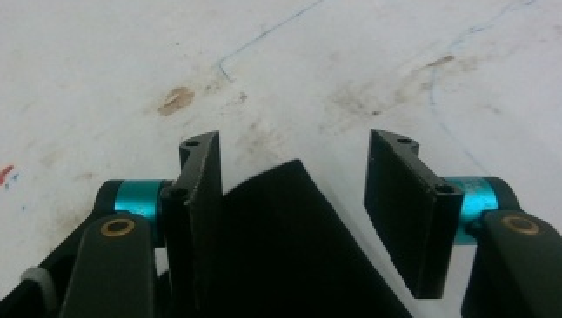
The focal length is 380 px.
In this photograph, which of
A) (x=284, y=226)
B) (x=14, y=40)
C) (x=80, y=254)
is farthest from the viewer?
(x=14, y=40)

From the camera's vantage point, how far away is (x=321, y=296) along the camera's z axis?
0.092 metres

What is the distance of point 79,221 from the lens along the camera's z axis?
13.8 centimetres

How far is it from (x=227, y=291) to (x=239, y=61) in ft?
0.327

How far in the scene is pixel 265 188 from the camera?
0.109m

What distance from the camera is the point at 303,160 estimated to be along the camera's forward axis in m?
0.138

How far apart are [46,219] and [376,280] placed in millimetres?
124

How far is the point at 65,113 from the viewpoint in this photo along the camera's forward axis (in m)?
0.163

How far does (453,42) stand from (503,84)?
0.082 ft

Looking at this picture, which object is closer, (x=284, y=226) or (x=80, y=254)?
(x=80, y=254)

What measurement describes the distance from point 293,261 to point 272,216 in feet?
0.043

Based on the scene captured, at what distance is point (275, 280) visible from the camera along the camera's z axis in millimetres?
96

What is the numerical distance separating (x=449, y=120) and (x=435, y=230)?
7.3 cm

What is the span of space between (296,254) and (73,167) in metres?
0.106

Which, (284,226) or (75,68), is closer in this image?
(284,226)

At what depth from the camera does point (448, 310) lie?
111mm

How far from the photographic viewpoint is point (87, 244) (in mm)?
62

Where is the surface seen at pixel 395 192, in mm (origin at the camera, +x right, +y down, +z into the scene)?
(27, 8, 91)

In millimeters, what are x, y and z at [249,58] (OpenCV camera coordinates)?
(-14, -43, 162)

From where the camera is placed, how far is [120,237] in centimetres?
6.4

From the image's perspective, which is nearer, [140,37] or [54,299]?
[54,299]

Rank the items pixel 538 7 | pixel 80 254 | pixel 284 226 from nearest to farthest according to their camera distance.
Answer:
pixel 80 254 < pixel 284 226 < pixel 538 7

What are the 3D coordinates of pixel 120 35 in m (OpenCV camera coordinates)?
(-0.078, -0.060, 0.180)
